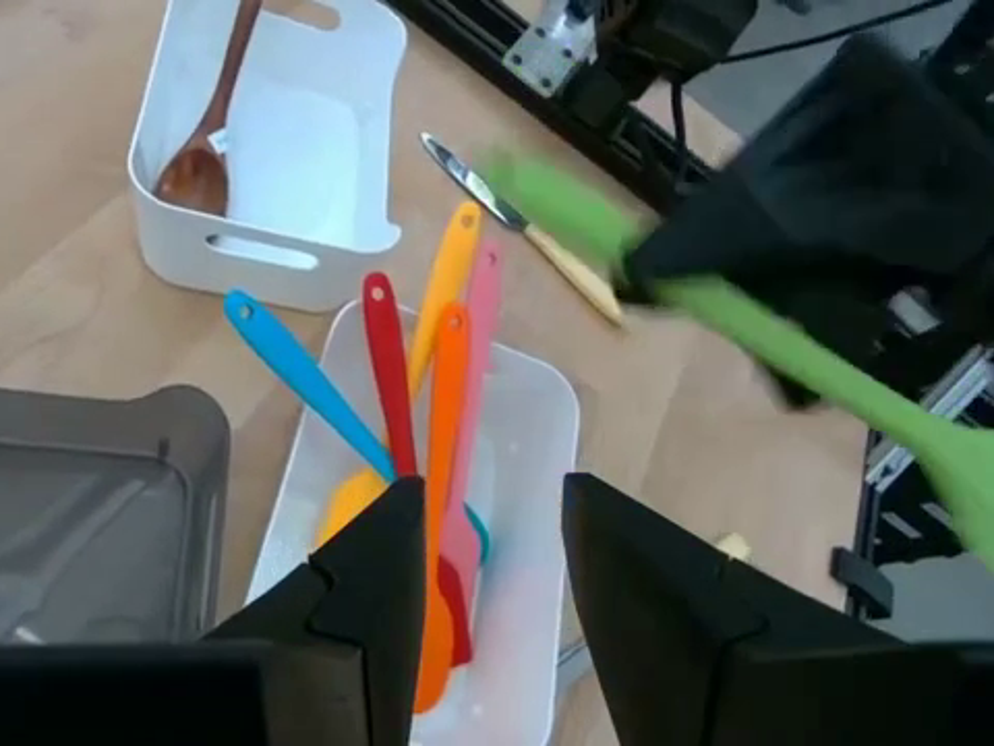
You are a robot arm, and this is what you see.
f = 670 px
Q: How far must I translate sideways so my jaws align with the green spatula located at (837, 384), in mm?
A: right 88
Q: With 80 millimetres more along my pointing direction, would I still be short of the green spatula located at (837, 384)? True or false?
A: false
